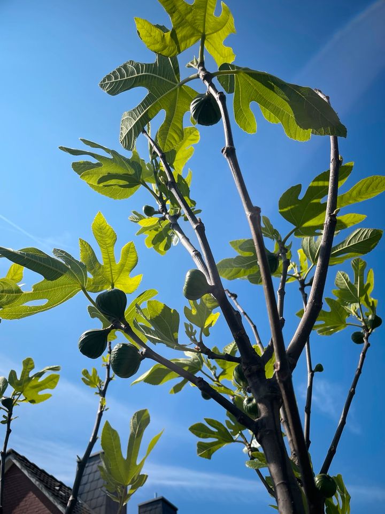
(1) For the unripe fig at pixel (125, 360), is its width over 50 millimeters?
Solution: no
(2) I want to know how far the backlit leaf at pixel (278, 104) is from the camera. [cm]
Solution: Close to 67.9 centimeters.
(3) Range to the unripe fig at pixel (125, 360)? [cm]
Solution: That's 63.8 centimeters.
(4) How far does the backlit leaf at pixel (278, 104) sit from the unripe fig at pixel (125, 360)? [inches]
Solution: roughly 12.8 inches
